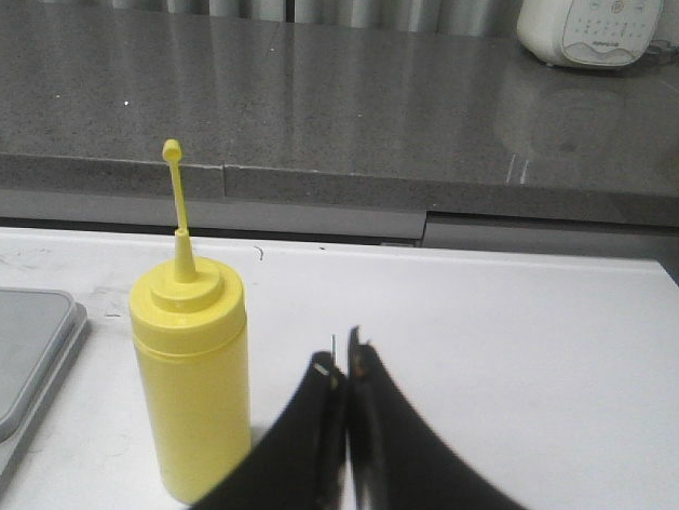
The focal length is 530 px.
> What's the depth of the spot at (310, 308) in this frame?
About 0.527 meters from the camera.
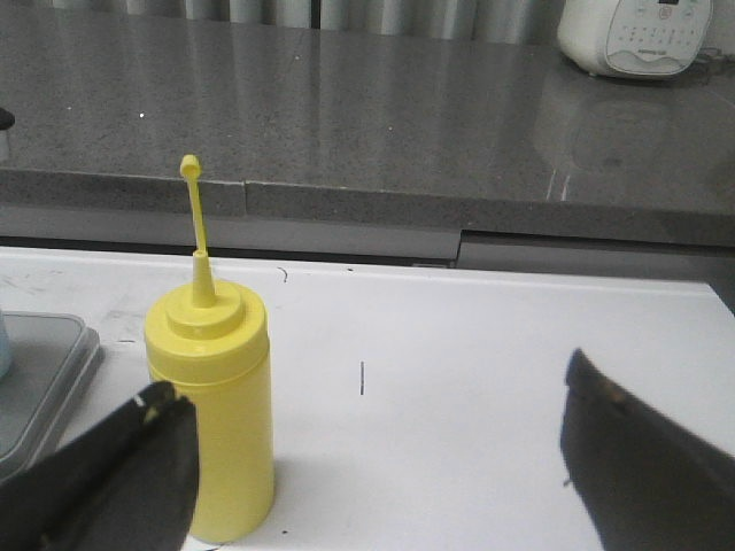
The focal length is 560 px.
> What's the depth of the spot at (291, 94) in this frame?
About 0.759 meters from the camera.
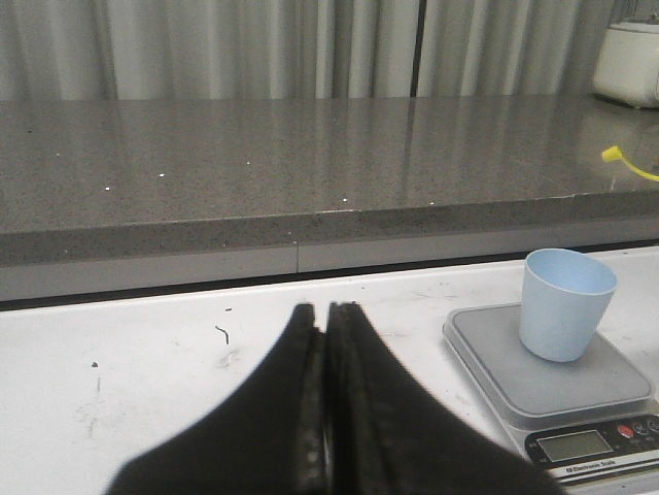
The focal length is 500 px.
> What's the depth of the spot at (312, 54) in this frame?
About 1.150 meters from the camera.
